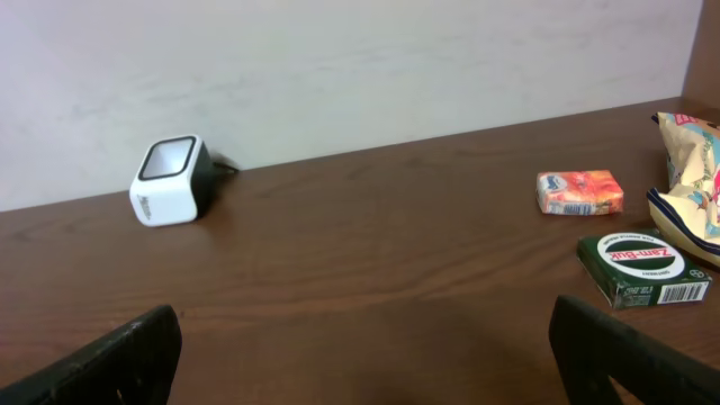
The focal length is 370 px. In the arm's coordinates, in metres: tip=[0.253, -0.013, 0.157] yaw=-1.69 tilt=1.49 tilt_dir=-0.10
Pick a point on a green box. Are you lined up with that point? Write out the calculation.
Green box: at (645, 268)
Spot straight below the gripper: below the picture
Offset right in the picture ≈ 0.203 m
Offset up in the picture ≈ 0.160 m
Picture right, in the arm's axes = (cos(yaw), sin(yaw)) = (cos(-1.69), sin(-1.69)) = (-0.119, -0.993)
Picture up, in the arm's axes = (-sin(yaw), cos(yaw)) = (0.993, -0.119)
Move = offset right * picture right + offset up * picture up = 0.203 * (-0.119, -0.993) + 0.160 * (0.993, -0.119) = (0.135, -0.221) m
New position = tip + move = (0.253, -0.013) + (0.135, -0.221) = (0.388, -0.234) m
Distance to move = sqrt(0.135^2 + (-0.221)^2) = 0.259 m
Lined up (within 0.02 m)? 0.259 >= 0.02, so no
